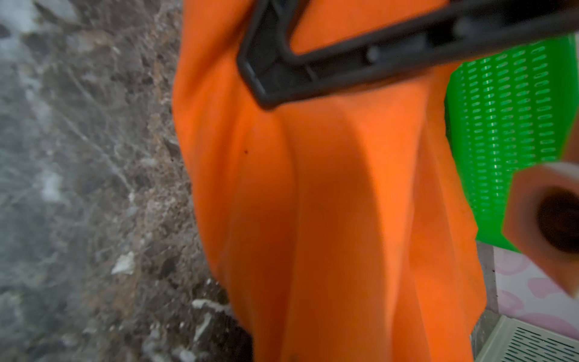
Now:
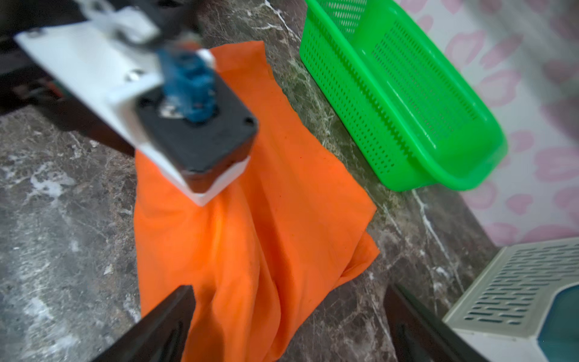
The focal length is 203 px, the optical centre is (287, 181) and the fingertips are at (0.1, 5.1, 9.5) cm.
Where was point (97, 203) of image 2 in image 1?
[124, 99]
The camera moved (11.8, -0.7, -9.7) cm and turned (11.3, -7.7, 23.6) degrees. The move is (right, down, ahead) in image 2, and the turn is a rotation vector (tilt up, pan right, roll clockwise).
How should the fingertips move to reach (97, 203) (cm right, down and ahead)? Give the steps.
In image 1: (124, 99)
Lens distortion: small
Corrected for the turn = (124, 99) rotated by (-11.3, 7.7, -23.6) degrees = (159, 204)
Shift in x = 159 − 97 = 62 px
Pixels from centre = 159 − 287 = -128 px
Depth = (focal length × move right − pixels from centre × move ahead) / shift = (203 × 11.8 − (-128) × (-9.7)) / 62 = (2395.4 − 1241.6) / 62 = 1153.8 / 62 = 18.6 cm
Right of the camera ≈ -17.5 cm
Down from the camera ≈ 1.9 cm
From the fingertips = (right, down, depth) − fingertips = (-17.5, 1.9, 18.6) − (0.1, 5.1, 9.5) = (-17.6, -3.2, 9.1) cm
Between the fingers? no
